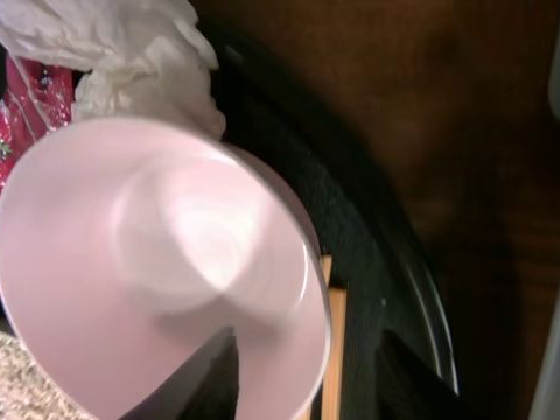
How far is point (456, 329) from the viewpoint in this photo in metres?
0.150

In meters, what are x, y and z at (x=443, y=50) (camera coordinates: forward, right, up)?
(0.129, 0.058, 0.056)

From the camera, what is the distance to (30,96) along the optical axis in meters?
0.154

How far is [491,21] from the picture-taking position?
0.405 feet

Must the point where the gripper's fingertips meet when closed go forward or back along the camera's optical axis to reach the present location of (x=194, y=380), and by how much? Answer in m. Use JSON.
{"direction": "back", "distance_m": 0.028}

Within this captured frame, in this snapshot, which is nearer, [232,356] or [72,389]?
[232,356]

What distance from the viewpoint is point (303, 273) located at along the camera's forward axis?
14.9cm

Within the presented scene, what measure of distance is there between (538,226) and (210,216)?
0.415 feet

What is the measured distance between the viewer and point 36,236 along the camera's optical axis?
14.1 cm

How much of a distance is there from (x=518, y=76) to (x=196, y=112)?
0.111 metres

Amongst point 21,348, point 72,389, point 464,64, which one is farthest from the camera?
point 21,348

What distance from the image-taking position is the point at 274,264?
156 millimetres

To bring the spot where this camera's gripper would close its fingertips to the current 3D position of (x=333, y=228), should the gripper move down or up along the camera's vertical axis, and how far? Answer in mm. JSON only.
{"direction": "up", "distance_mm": 27}

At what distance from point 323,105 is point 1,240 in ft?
0.403

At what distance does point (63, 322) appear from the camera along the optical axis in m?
0.151

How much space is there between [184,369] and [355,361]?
4.50 inches

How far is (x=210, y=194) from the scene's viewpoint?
0.510 ft

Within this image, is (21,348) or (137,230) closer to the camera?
(137,230)

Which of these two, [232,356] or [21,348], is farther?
[21,348]

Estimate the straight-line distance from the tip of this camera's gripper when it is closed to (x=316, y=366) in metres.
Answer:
0.031

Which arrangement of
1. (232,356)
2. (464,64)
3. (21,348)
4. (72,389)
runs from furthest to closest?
(21,348) > (72,389) > (464,64) > (232,356)

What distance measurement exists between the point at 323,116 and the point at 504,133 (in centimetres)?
6.5

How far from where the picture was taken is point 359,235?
151mm

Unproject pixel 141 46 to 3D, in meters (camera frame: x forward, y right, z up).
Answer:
(0.127, -0.046, 0.054)

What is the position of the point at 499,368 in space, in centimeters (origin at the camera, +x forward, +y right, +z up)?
(14.9, 9.0, -6.5)

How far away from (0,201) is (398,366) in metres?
0.131

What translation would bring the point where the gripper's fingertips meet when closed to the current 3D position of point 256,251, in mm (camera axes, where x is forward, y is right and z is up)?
(64, -15, 17)
